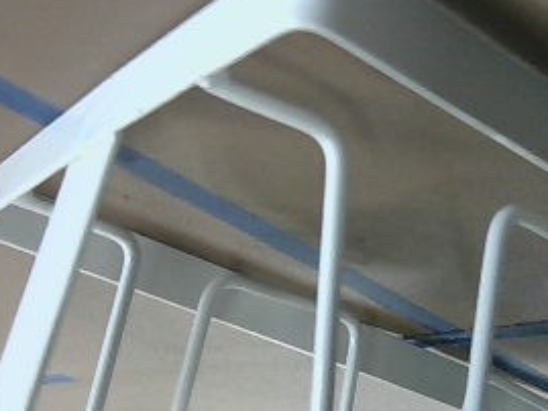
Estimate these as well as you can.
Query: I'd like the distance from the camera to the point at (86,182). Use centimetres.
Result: 16.4 cm
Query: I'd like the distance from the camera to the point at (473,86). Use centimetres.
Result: 13.4 cm
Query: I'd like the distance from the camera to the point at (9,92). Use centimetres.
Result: 18.7 cm
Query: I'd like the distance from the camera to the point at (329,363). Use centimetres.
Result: 14.5 cm
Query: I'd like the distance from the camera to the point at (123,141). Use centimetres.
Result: 19.7 cm
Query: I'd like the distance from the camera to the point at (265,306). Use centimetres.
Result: 26.1 cm
